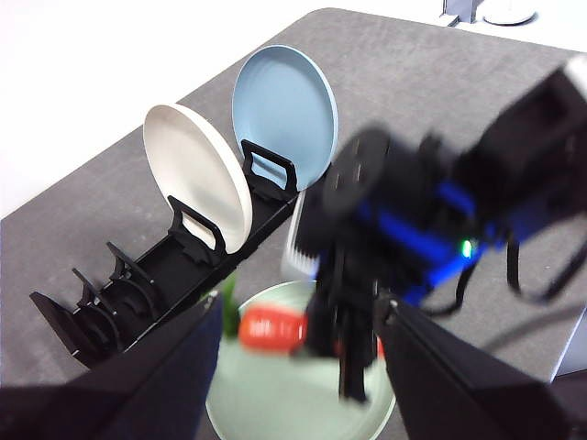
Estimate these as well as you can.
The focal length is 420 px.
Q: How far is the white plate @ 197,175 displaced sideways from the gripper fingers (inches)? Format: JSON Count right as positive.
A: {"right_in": -5.4}
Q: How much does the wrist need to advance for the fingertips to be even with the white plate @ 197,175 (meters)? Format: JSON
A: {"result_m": 0.424}
